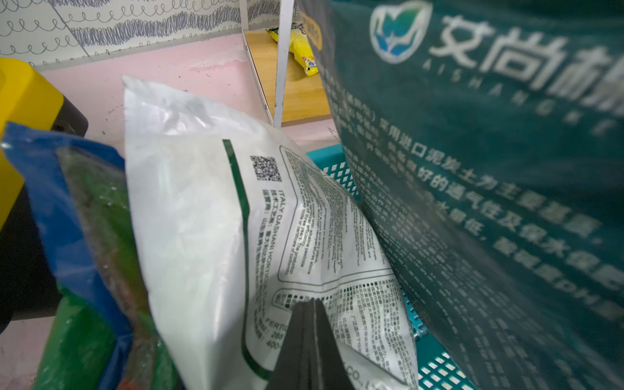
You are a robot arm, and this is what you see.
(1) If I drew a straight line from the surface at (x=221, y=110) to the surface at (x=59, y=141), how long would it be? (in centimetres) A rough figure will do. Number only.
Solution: 6
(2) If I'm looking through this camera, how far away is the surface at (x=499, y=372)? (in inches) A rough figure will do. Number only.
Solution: 4
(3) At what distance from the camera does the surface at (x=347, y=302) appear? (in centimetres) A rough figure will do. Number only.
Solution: 13
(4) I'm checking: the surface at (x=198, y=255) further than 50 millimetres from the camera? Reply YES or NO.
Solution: YES
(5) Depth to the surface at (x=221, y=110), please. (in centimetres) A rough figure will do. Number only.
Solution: 12
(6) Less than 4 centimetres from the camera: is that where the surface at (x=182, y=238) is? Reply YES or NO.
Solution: NO
